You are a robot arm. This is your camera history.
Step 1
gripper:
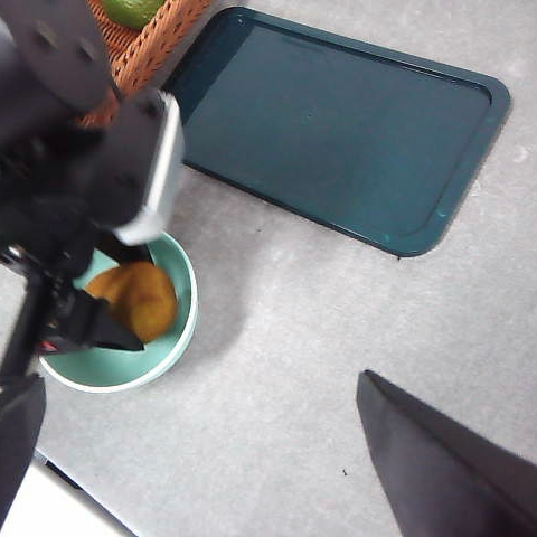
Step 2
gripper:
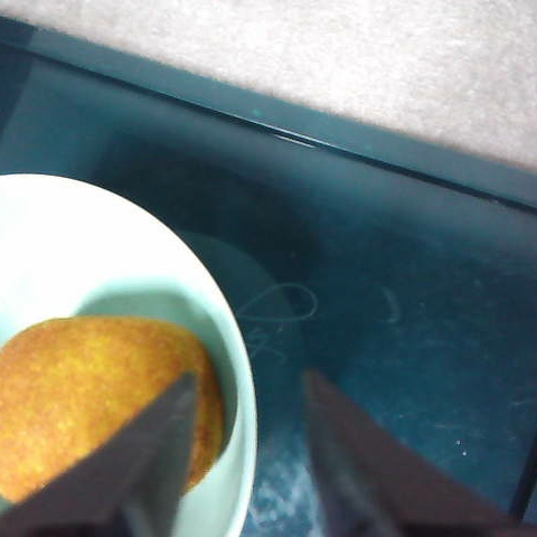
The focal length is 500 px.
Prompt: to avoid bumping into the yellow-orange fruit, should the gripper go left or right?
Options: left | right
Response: right

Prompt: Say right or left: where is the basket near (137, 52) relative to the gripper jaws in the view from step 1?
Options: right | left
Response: left

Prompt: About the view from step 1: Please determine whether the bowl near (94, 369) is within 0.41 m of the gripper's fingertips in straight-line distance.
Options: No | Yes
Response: Yes

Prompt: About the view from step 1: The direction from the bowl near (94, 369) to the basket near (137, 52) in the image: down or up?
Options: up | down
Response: up

